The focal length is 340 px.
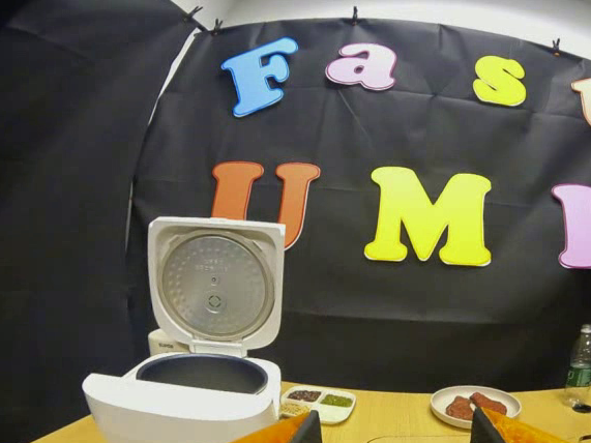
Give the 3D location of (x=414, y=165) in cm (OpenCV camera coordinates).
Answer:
(30.6, -17.8, 83.1)

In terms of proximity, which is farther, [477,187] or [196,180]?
[196,180]

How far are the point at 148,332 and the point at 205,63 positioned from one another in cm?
99.6

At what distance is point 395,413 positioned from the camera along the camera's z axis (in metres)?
0.52

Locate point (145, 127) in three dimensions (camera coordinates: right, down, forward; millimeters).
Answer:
(-504, -344, 944)

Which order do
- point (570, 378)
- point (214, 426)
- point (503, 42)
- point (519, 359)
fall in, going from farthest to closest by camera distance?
point (503, 42) → point (519, 359) → point (570, 378) → point (214, 426)

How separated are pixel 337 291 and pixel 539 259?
0.54 meters

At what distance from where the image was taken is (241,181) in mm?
925

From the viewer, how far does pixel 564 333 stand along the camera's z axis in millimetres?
605

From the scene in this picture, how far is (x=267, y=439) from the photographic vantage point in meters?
0.11

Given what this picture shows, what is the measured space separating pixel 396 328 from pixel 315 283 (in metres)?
0.24

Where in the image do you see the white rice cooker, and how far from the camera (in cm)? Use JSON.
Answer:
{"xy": [180, 411], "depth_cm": 26.1}

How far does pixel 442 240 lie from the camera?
766 mm

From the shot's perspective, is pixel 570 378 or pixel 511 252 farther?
pixel 511 252

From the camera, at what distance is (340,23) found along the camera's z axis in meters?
0.99

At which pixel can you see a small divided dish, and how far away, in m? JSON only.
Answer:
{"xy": [316, 401], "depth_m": 0.595}

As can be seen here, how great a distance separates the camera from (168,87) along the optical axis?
3.348ft

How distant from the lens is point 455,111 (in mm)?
827

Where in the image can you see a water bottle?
(579, 367)

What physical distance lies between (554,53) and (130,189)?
1.44m
